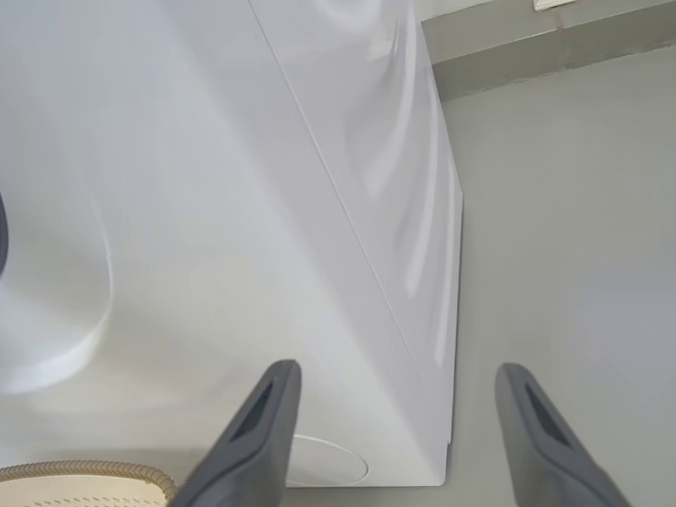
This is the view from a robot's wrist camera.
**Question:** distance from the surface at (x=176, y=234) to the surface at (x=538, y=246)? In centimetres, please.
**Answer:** 46.2 centimeters.

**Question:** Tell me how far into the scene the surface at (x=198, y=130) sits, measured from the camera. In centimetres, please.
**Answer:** 18.2 centimeters.

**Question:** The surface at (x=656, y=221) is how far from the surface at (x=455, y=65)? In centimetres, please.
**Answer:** 41.6 centimeters.

